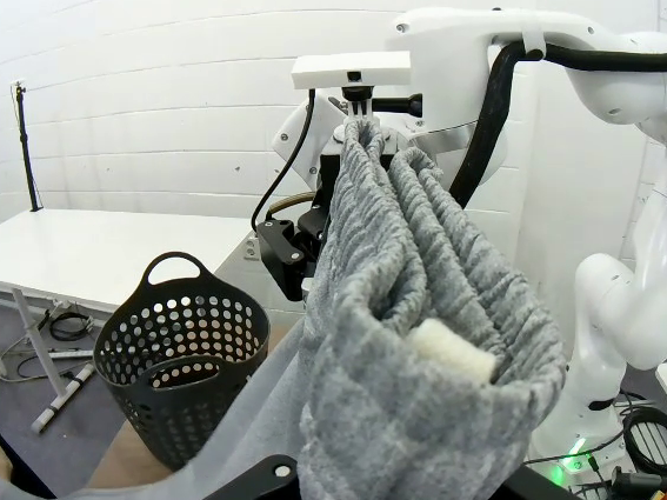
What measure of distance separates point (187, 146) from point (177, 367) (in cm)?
138.8

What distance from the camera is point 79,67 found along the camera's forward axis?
1.643m

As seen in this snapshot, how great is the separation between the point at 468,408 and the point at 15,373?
2501 mm

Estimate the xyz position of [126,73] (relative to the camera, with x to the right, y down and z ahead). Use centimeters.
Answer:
(-93.6, -80.7, 166.0)

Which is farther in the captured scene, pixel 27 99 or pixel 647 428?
pixel 27 99

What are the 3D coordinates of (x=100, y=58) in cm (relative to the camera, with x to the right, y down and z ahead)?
(-107.3, -89.5, 162.3)

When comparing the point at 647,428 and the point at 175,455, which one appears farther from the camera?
the point at 647,428

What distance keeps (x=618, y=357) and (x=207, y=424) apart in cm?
64.3

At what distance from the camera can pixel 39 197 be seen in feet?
6.350

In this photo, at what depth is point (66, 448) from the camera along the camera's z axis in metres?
1.392

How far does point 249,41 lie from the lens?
5.297 ft

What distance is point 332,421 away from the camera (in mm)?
78

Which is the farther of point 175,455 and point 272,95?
point 272,95

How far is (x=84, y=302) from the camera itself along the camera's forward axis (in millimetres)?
954

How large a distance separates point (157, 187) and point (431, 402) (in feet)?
6.626

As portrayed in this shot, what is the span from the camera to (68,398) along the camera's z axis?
1626 millimetres

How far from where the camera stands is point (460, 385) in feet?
0.216

